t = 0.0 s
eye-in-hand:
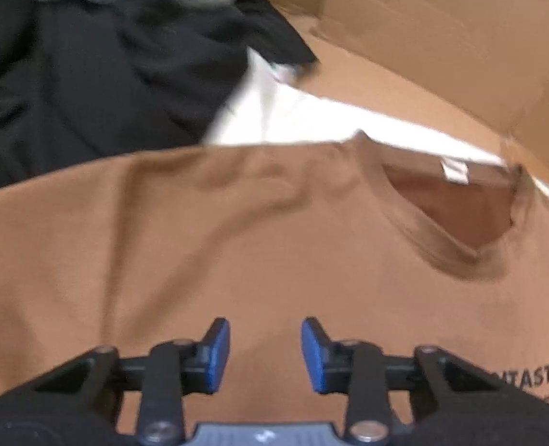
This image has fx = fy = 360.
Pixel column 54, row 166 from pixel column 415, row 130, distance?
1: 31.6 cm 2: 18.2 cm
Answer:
1
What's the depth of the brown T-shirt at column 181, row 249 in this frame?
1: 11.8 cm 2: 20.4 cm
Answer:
2
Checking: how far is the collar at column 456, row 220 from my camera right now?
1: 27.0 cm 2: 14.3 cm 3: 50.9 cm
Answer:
1
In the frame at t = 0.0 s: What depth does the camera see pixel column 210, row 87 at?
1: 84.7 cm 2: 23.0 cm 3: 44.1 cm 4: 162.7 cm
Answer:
2
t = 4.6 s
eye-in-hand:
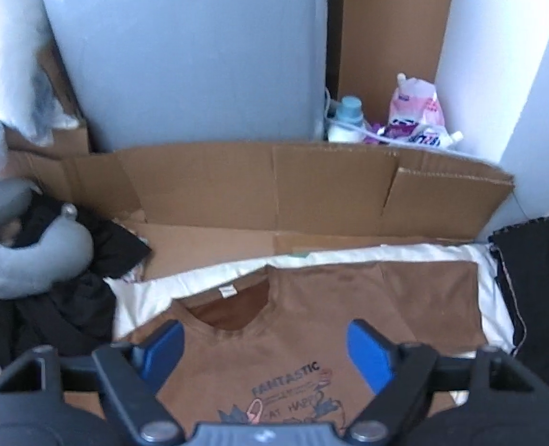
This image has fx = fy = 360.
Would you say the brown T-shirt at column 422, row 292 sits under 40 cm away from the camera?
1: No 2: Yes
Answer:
1
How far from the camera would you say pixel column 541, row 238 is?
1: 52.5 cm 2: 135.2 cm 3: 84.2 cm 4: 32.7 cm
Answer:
1
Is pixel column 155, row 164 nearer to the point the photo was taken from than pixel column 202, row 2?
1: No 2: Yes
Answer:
1
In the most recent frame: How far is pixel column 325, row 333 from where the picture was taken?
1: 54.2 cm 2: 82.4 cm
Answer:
1
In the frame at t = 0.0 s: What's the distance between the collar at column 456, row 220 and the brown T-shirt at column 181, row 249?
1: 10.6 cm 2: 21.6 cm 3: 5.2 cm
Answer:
2
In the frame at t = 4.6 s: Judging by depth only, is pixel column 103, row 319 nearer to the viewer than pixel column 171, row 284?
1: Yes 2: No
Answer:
1
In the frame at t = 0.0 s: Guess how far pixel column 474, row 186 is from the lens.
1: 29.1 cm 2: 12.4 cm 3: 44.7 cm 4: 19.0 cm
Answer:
1
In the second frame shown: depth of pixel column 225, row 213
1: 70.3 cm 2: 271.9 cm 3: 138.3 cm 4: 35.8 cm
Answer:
1
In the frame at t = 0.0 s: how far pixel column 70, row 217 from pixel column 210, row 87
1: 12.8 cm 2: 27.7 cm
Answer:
1
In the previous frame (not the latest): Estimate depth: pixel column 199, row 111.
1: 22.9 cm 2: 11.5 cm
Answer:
1
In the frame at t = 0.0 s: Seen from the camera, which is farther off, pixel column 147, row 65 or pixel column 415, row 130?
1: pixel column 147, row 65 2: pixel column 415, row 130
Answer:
2
